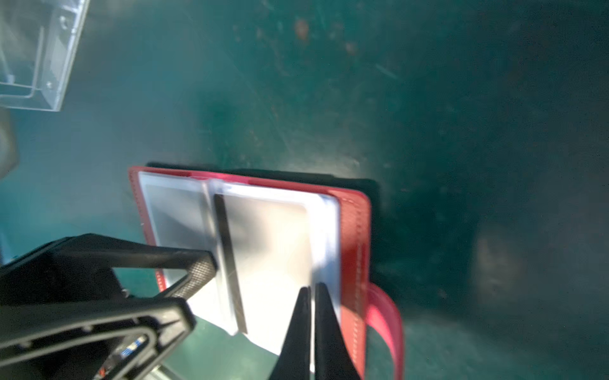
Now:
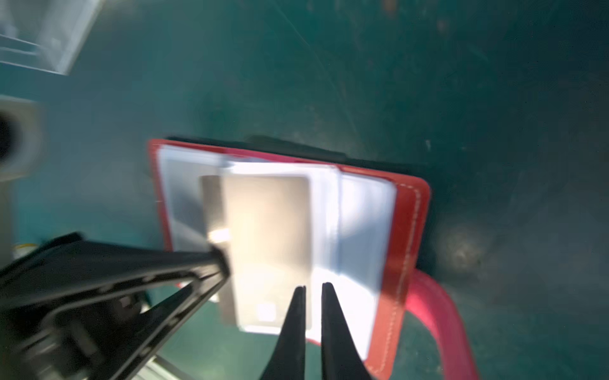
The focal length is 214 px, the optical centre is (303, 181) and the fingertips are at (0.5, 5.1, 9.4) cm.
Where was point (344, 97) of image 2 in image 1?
[277, 120]
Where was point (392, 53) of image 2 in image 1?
[311, 77]
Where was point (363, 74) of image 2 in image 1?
[290, 98]
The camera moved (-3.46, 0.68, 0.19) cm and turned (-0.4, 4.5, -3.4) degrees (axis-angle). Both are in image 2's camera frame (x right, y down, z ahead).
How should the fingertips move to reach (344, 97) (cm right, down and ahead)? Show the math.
Same point in image 1: (277, 120)
Lens distortion: small
Corrected for the turn = (277, 120) rotated by (0.4, -4.5, 3.4) degrees = (263, 116)
Disparity in x = 263 - 344 = -81 px
Pixels from centre = 263 - 303 = -40 px
Depth = (focal length * move right - pixels from centre * move ahead) / disparity = (214 * (-3.46) - (-40) * 0.19) / (-81) = (-740.44 - (-7.6)) / (-81) = -732.84 / (-81) = 9.0 cm
Right of the camera ≈ 1.7 cm
Down from the camera ≈ -3.3 cm
Offset = (right, down, depth) - fingertips = (1.7, -3.3, 9.0) - (0.5, 5.1, 9.4) = (1.2, -8.4, -0.4) cm
Between the fingers? no
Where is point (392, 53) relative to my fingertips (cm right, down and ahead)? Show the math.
Same point in image 1: (311, 77)
Lens distortion: small
Corrected for the turn = (311, 77) rotated by (0.4, -4.5, 3.4) degrees = (300, 75)
Disparity in x = 300 - 392 = -92 px
Pixels from centre = 300 - 303 = -3 px
Depth = (focal length * move right - pixels from centre * move ahead) / disparity = (214 * (-3.46) - (-3) * 0.19) / (-92) = (-740.44 - (-0.57)) / (-92) = -739.87 / (-92) = 8.0 cm
Right of the camera ≈ 3.3 cm
Down from the camera ≈ -4.5 cm
Offset = (right, down, depth) - fingertips = (3.3, -4.5, 8.0) - (0.5, 5.1, 9.4) = (2.8, -9.6, -1.4) cm
Between the fingers? no
